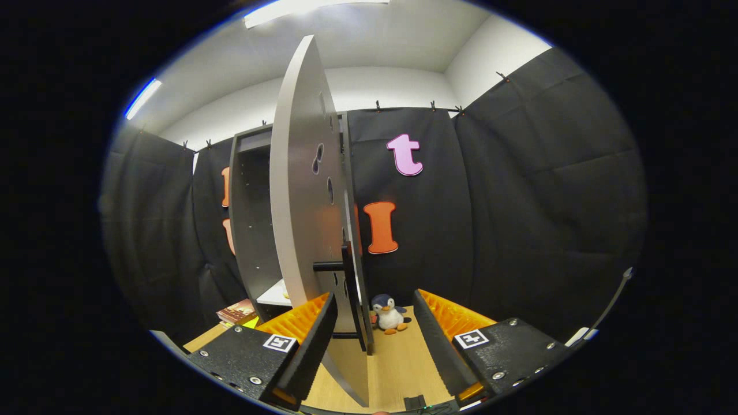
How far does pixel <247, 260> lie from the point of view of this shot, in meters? Approximately 0.499 m.
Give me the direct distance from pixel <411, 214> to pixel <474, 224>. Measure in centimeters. About 40.7 cm, straight-line.
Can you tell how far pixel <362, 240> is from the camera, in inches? It's about 38.5 in away.
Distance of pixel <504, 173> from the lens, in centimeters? 78.7 cm.
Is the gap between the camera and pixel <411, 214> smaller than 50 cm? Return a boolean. false
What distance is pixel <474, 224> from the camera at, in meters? About 1.006 m.
